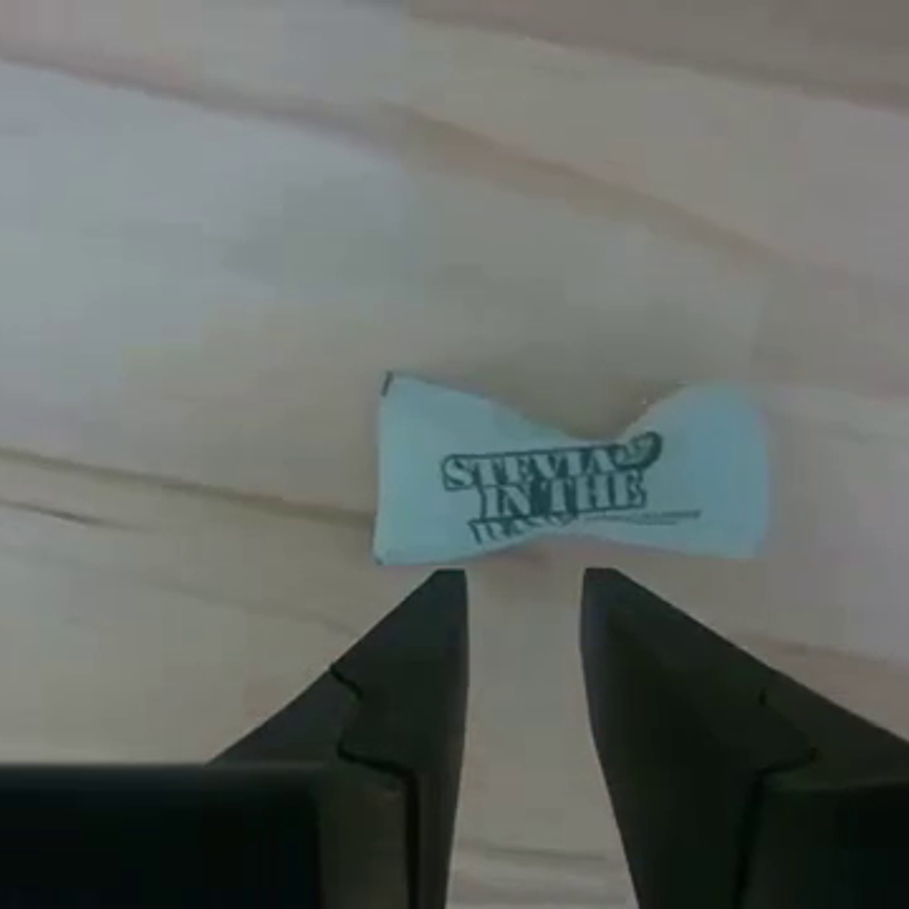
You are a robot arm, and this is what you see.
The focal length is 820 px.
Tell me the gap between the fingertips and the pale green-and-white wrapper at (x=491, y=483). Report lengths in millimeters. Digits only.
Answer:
26
